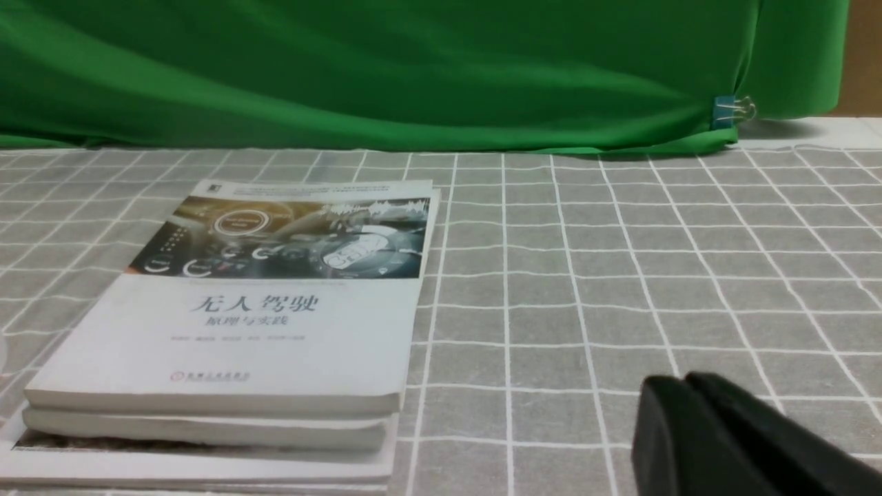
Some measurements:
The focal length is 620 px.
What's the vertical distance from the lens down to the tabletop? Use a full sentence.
The lens's height over the tabletop is 243 mm.
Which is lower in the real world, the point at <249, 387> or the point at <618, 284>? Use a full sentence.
Of the point at <249, 387> and the point at <618, 284>, the point at <618, 284> is lower.
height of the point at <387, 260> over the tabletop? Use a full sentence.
Measured up from the tabletop, the point at <387, 260> is at 22 mm.
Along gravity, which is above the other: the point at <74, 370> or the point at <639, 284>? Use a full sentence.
The one that's higher is the point at <74, 370>.
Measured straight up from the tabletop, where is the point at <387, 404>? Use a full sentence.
Relative to the tabletop, the height of the point at <387, 404> is 17 mm.
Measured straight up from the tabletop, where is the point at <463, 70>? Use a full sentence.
The point at <463, 70> is 73 mm above the tabletop.
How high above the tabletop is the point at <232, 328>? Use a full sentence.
The point at <232, 328> is 23 mm above the tabletop.
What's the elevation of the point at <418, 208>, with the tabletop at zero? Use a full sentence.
The point at <418, 208> is 25 mm above the tabletop.
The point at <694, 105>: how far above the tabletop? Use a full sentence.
Relative to the tabletop, the height of the point at <694, 105> is 32 mm.
